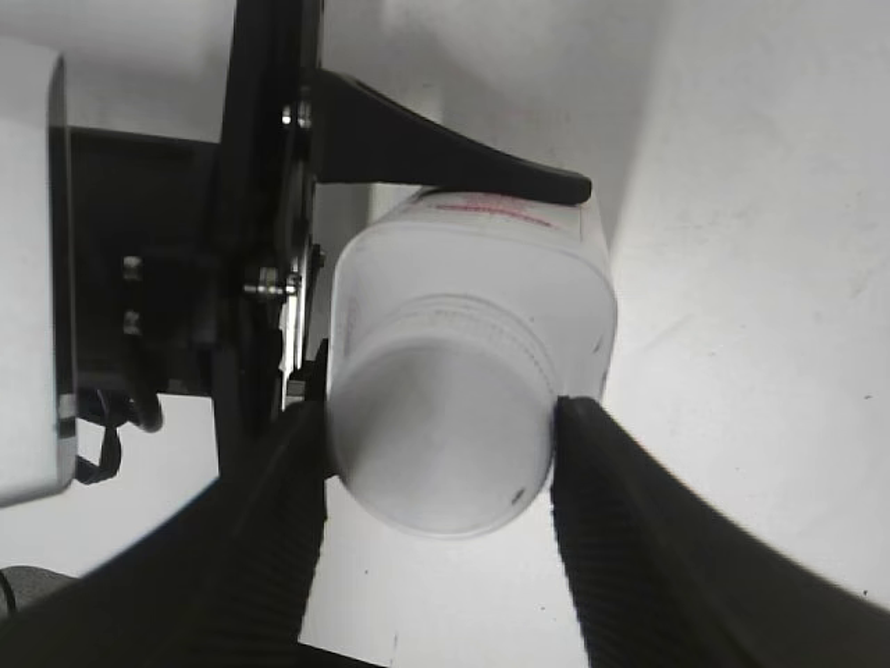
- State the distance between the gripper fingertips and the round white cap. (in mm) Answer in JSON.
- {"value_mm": 7}
